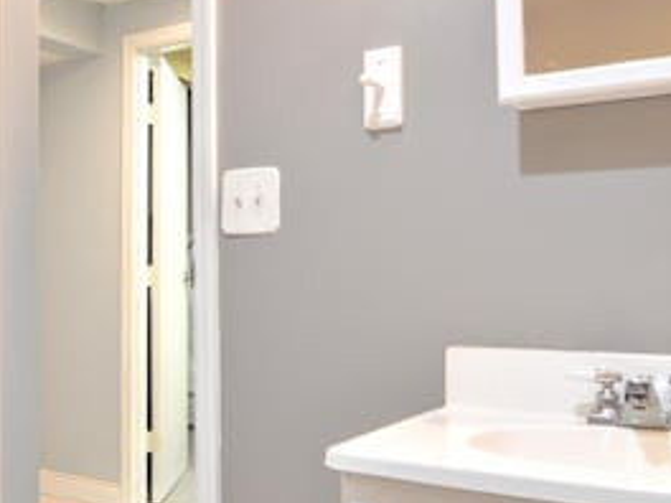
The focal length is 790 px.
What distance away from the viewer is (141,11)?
11.3 ft

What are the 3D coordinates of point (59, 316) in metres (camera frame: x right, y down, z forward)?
(-1.30, 0.31, 3.56)

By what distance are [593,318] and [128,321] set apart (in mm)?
2490

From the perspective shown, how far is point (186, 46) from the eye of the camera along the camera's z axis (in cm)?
355

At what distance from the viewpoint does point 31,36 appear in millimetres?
2225

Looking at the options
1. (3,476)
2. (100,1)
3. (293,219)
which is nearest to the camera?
(293,219)

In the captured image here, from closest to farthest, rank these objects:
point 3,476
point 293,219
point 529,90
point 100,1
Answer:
point 529,90
point 293,219
point 3,476
point 100,1

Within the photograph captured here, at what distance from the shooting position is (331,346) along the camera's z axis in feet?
4.87

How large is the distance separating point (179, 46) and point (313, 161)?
86.0 inches

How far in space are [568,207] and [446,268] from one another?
8.4 inches

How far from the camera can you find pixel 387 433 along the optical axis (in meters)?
1.14

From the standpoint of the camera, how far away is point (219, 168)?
5.22ft

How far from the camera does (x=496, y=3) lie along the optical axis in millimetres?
1327

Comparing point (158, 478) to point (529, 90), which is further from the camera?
point (158, 478)

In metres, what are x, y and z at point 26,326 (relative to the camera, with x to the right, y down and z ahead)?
(-0.92, 0.22, 2.22)

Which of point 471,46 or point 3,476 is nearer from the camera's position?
point 471,46

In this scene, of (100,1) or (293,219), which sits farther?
(100,1)

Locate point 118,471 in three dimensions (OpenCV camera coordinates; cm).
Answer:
(-97, 97, 339)

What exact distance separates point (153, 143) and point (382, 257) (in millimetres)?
2359

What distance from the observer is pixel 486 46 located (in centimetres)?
138

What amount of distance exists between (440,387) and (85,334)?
2.49 m

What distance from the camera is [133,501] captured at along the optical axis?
3353 mm

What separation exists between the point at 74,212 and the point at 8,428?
1581mm
